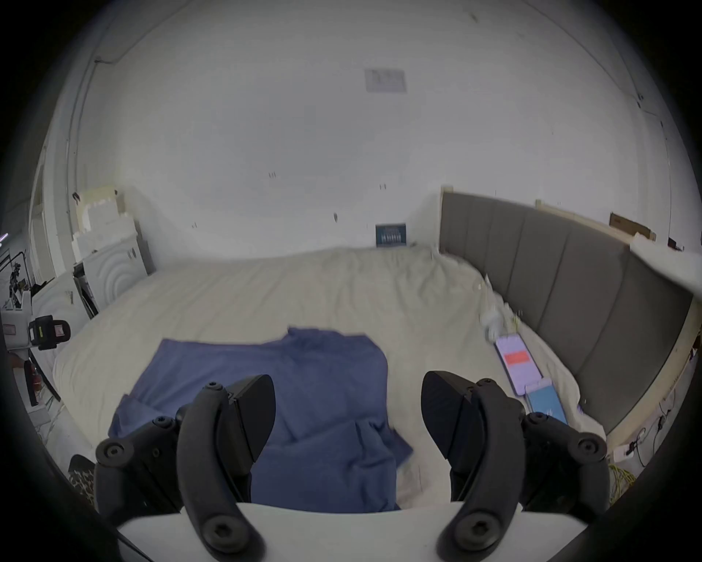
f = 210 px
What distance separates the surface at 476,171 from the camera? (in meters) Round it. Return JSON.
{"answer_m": 0.98}
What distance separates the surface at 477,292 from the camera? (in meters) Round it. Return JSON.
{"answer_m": 0.58}
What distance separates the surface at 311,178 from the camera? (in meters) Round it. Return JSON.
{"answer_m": 1.03}
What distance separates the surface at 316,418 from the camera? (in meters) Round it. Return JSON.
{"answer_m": 0.31}
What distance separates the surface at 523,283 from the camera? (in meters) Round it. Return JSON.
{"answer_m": 0.43}
